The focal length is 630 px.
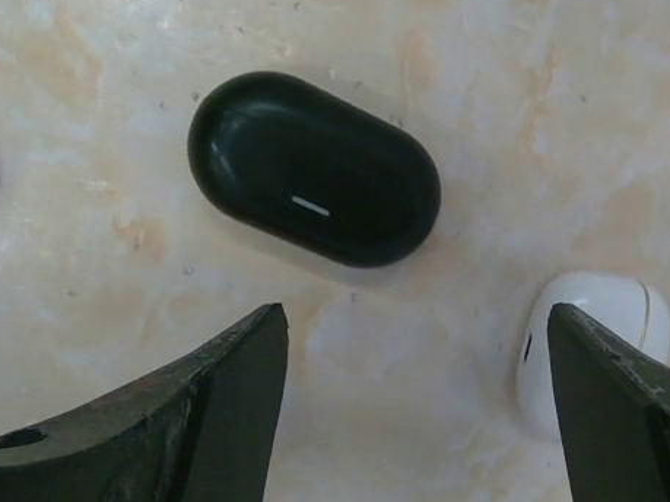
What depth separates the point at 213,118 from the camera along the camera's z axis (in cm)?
15.7

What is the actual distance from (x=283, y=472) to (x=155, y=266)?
0.244ft

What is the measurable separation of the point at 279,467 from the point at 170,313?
0.193ft

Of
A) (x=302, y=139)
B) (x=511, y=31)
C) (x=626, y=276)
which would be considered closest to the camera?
(x=302, y=139)

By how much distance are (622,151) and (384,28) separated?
0.275ft

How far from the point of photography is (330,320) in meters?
0.192

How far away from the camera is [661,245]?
0.197 meters

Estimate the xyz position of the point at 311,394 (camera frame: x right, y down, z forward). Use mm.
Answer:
(-6, 44, 196)

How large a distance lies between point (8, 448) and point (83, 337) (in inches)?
4.38

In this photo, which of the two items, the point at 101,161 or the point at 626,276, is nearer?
the point at 101,161

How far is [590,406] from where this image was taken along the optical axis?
0.107 meters

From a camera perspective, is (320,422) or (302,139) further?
(320,422)

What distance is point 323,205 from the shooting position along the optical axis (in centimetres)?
16.0

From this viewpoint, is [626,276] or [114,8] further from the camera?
[626,276]

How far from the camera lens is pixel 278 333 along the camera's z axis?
14.6 centimetres

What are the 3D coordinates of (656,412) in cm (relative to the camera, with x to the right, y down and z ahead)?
(4.5, 2.3, 8.2)

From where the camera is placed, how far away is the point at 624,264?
19.7cm

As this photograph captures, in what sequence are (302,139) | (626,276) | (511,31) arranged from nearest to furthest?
(302,139) < (511,31) < (626,276)

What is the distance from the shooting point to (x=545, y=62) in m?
0.180

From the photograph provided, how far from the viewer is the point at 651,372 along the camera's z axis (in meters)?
0.100

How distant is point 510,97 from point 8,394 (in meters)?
0.164

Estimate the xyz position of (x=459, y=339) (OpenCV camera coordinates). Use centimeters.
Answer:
(4.0, 2.8, 19.7)

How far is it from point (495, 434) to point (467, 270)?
58 millimetres
